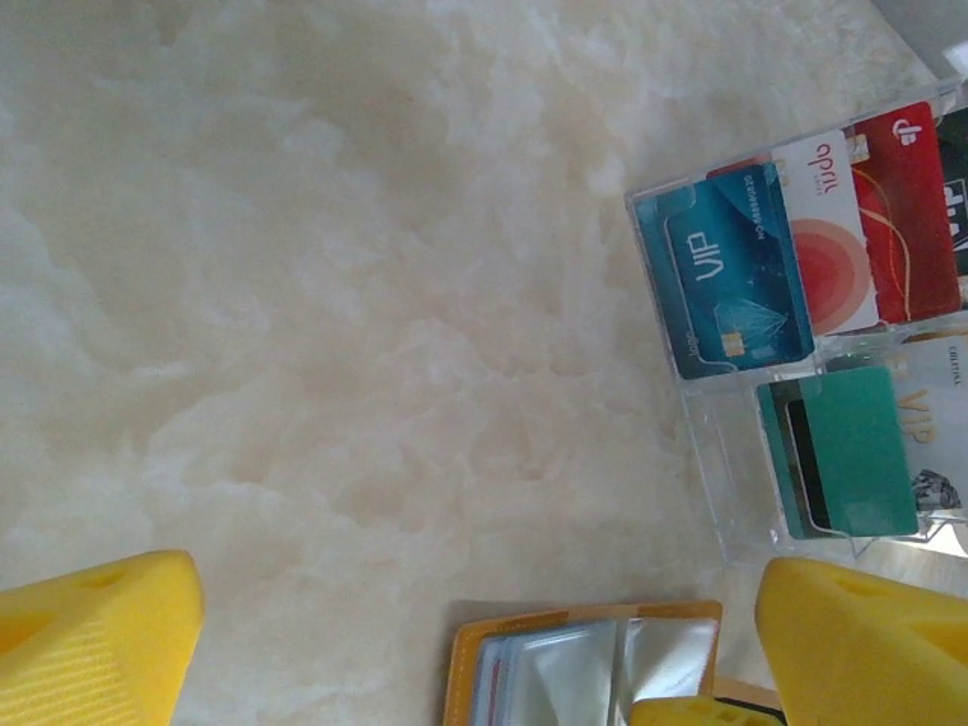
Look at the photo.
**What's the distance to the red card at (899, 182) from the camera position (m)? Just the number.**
0.245

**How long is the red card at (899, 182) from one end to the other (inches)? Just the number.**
3.4

